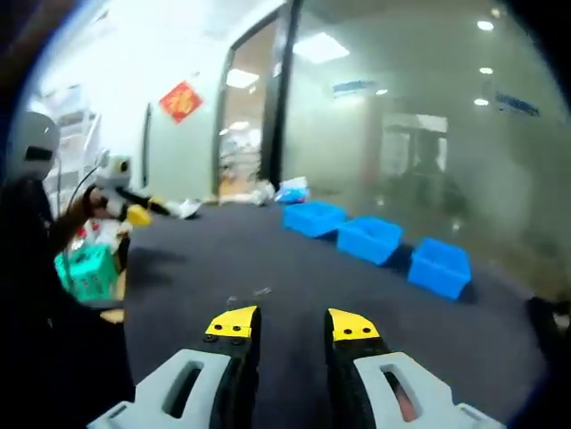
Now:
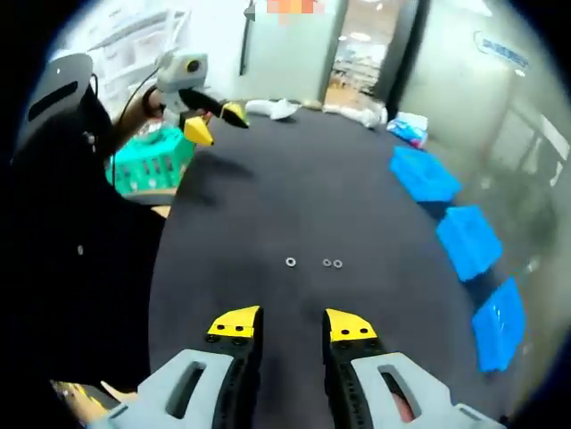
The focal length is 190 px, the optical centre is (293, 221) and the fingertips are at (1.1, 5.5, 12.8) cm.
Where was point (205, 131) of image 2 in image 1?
[145, 215]
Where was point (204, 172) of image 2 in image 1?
[144, 262]
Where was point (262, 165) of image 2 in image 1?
[190, 250]
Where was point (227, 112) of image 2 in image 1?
[154, 205]
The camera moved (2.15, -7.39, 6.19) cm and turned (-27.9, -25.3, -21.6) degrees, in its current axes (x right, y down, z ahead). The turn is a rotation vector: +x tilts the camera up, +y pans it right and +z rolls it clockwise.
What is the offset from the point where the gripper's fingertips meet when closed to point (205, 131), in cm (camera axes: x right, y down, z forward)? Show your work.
In image 1: (145, 215)
Lens distortion: too large to triangulate
Estimated depth: about 19.4 cm
Right of the camera: about -10.7 cm
Down from the camera: about -10.9 cm
From the fingertips = (right, down, depth) - fingertips = (-10.7, -10.9, 19.4) - (1.1, 5.5, 12.8) = (-11.8, -16.4, 6.6) cm
Would the fingertips close on that exact spot? no
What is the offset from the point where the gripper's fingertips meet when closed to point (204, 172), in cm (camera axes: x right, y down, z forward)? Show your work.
In image 1: (144, 262)
Lens distortion: too large to triangulate
Estimated depth: about 26.6 cm
Right of the camera: about -14.0 cm
Down from the camera: about -7.7 cm
From the fingertips = (right, down, depth) - fingertips = (-14.0, -7.7, 26.6) - (1.1, 5.5, 12.8) = (-15.1, -13.2, 13.8) cm
Would the fingertips close on that exact spot? no
